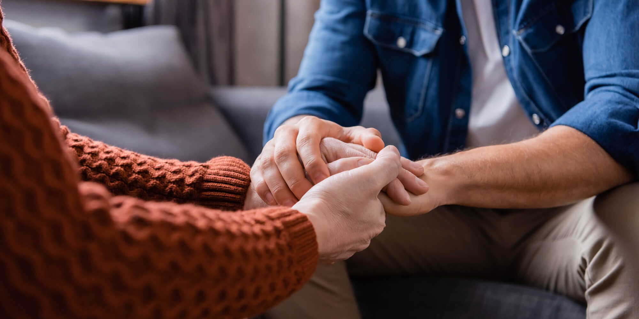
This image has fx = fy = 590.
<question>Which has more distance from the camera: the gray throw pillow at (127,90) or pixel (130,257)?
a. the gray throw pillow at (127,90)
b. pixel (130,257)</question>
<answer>a.</answer>
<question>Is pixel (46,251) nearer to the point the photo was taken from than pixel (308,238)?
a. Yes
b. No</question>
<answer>a.</answer>
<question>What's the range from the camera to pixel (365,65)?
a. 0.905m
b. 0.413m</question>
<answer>a.</answer>
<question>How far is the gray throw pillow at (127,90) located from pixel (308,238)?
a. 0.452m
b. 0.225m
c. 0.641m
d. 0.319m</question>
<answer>c.</answer>
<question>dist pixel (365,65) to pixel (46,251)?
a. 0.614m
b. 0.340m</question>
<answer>a.</answer>
